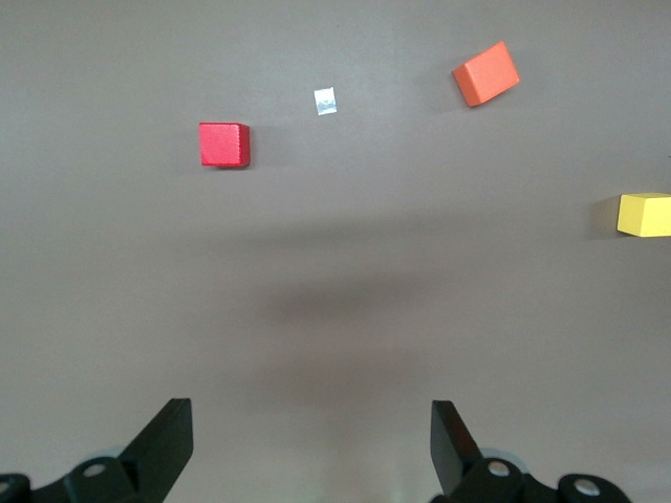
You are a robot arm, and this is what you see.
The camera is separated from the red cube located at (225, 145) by 478 mm.
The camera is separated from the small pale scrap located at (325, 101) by 509 mm.
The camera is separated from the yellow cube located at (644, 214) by 505 mm.
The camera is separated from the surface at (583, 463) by 653 mm.
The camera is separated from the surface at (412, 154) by 527 mm.
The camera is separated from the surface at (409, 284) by 573 mm.
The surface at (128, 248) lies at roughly 559 mm from the camera.
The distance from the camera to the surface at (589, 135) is 520 mm.
